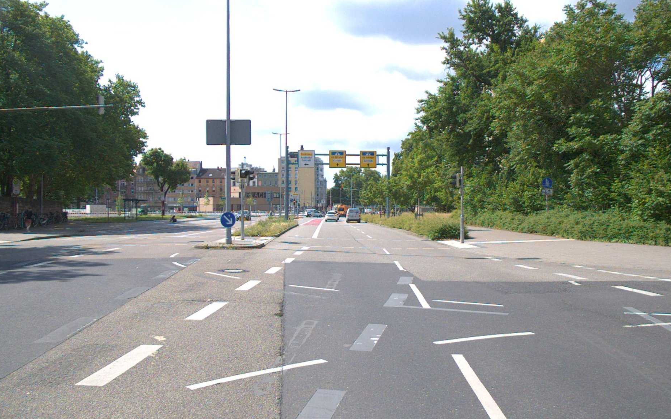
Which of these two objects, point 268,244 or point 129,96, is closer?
point 268,244

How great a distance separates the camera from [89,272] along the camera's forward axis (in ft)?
46.4

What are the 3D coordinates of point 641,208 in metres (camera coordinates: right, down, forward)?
(12.99, -0.05, 24.55)

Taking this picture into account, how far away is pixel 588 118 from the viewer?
1124 inches

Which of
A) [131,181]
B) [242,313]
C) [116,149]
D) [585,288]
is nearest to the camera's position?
[242,313]

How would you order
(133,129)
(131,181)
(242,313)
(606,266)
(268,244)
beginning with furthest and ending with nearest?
(131,181) → (133,129) → (268,244) → (606,266) → (242,313)

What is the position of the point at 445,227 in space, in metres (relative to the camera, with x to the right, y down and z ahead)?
(5.87, 0.93, 30.86)

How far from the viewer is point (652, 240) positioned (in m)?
23.4

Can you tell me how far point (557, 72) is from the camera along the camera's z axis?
30.1 meters

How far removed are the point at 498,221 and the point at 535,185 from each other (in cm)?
380

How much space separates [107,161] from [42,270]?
137 ft

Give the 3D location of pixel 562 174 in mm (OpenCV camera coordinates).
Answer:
(12630, -1877, 32214)

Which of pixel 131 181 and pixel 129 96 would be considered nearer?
pixel 129 96

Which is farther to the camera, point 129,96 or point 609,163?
point 129,96

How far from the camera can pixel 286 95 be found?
182 ft

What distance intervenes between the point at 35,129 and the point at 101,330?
136 feet

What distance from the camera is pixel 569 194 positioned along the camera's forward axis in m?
30.3

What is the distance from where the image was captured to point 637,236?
23.9m

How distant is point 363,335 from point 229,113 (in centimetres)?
1729

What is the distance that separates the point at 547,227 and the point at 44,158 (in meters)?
35.8

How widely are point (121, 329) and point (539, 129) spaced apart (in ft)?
95.5

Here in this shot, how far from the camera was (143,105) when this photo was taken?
2220 inches

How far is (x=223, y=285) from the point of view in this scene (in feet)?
36.9
